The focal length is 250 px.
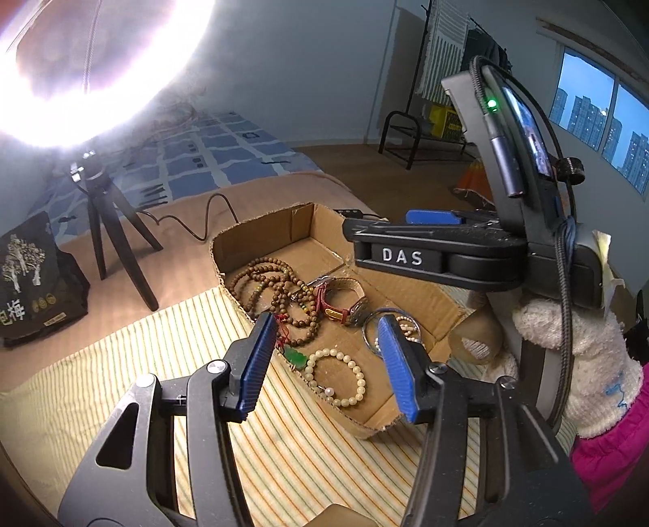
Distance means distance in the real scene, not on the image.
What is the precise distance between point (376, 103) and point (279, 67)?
2.956ft

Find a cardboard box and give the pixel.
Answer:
(410, 296)

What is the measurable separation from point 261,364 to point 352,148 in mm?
1976

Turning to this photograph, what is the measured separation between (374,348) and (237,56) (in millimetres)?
1586

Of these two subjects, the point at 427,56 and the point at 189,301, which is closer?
the point at 189,301

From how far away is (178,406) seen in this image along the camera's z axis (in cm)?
6.0

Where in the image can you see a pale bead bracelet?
(335, 375)

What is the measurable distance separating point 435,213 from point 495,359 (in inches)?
5.25

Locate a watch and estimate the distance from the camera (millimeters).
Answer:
[343,300], 305 millimeters

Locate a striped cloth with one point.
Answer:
(122,377)

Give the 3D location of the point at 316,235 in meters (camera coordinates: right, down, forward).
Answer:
(-0.012, -0.031, 0.374)

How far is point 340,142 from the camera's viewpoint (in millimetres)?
1867

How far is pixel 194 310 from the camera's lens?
0.864ft

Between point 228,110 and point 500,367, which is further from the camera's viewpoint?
point 228,110

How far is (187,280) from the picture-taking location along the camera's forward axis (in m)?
0.301

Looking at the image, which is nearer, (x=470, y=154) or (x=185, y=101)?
(x=185, y=101)

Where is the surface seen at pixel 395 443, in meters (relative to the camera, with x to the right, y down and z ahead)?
(0.068, 0.181, 0.184)

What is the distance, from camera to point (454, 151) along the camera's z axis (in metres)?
2.410

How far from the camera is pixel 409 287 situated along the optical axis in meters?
0.289

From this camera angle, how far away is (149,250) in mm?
330

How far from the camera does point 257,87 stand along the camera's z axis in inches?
49.51
